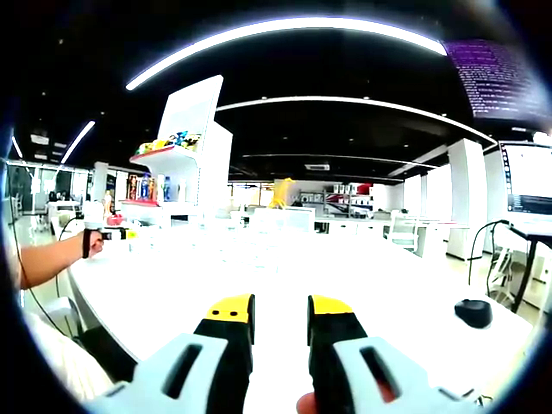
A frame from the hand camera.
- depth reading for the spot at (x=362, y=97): 2365 millimetres
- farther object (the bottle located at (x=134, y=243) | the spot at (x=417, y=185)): the spot at (x=417, y=185)
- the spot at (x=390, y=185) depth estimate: 5228 millimetres
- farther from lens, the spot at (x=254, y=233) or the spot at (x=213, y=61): the spot at (x=213, y=61)
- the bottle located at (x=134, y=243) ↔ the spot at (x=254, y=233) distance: 382 millimetres
